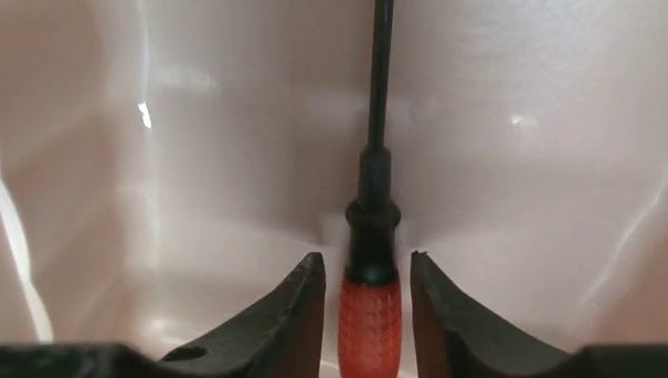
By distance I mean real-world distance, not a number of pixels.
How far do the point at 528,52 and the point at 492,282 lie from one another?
0.080 m

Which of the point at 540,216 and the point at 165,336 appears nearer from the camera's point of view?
the point at 540,216

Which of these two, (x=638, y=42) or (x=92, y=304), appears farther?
(x=92, y=304)

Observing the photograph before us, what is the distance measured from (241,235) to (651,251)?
132mm

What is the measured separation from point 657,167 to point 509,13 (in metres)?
0.065

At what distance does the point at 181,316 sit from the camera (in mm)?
183

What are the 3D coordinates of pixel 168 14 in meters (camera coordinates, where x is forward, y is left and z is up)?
(0.123, 0.041, 0.043)

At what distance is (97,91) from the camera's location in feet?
0.420

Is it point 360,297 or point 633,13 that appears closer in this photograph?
point 633,13

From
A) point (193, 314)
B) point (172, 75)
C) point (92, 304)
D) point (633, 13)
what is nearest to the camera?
point (633, 13)

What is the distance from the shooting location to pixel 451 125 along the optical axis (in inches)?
5.18

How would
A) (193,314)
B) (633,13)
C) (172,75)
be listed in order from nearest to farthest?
(633,13) < (172,75) < (193,314)

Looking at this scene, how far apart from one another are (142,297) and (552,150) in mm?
148

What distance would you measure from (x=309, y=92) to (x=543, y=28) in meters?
0.062

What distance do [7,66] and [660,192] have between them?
0.169 metres

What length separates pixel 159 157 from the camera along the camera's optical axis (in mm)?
146

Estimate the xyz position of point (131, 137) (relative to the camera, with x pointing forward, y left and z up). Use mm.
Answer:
(141, 57, 14)

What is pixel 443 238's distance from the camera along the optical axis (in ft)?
0.500

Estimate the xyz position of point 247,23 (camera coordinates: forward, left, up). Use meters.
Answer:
(0.122, 0.021, 0.041)

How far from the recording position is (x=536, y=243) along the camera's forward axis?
0.150m

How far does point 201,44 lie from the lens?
126 mm

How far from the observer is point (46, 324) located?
13.4 centimetres

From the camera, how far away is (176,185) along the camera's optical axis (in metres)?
0.151
